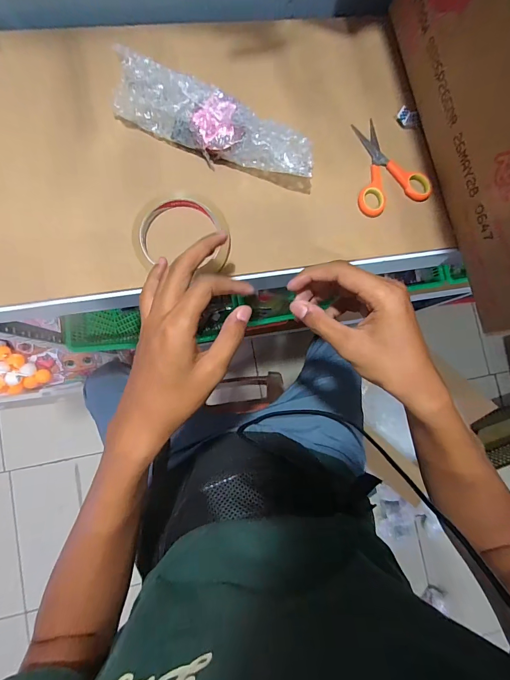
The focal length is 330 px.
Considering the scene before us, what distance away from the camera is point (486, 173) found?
1.037 ft

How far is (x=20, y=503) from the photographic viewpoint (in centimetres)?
100.9

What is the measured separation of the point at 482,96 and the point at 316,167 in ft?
0.517

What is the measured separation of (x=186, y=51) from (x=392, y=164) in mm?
265

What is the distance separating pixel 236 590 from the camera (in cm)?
27.9

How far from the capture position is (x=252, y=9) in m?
0.385

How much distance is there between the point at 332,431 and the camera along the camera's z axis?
0.538 m

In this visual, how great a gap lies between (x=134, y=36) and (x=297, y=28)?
0.619ft

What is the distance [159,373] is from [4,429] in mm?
1064

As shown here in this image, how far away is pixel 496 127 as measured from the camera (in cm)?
29.7

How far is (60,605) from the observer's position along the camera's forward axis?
29.0 cm

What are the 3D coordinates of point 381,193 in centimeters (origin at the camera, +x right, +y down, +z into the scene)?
(13.9, -16.0, 36.4)

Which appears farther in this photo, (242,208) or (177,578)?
(242,208)

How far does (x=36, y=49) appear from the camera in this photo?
353 mm

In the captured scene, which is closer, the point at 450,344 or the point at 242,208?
the point at 242,208

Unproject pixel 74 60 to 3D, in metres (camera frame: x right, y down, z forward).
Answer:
(-0.193, -0.298, 0.354)

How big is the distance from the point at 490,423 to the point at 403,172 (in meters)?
1.184

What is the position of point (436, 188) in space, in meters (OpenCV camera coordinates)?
(0.207, -0.173, 0.379)

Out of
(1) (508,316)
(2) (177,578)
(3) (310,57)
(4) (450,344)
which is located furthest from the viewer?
(4) (450,344)

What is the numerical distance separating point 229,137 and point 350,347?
241 mm

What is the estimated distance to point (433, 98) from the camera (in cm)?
35.7

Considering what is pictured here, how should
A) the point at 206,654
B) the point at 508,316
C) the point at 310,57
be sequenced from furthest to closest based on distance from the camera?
the point at 310,57, the point at 508,316, the point at 206,654

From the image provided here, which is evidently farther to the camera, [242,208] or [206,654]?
[242,208]
